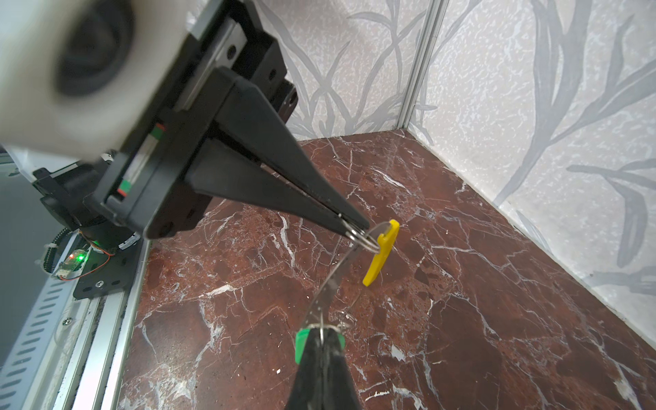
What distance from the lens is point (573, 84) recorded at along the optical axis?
405mm

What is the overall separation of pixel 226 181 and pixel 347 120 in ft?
2.37

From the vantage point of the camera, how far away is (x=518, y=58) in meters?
0.47

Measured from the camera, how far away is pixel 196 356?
296 millimetres

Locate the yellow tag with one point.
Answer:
[381, 254]

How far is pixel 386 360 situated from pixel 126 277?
0.40 metres

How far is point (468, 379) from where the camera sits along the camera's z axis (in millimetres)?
297

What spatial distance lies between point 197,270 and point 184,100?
1.146ft

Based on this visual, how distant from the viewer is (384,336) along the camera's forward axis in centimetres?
32.6

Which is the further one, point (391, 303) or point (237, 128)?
point (391, 303)

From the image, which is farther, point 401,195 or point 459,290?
point 401,195

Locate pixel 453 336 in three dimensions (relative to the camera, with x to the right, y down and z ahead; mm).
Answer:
(194, 175, 332)

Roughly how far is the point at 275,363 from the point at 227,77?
0.31 metres

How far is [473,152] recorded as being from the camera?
1.965 ft

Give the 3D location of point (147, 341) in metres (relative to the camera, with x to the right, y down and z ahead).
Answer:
(-0.227, 0.167, 0.304)

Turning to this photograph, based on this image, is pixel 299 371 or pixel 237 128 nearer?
pixel 299 371

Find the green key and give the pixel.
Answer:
(301, 347)

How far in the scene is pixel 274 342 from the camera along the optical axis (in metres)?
0.31

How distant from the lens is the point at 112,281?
347mm
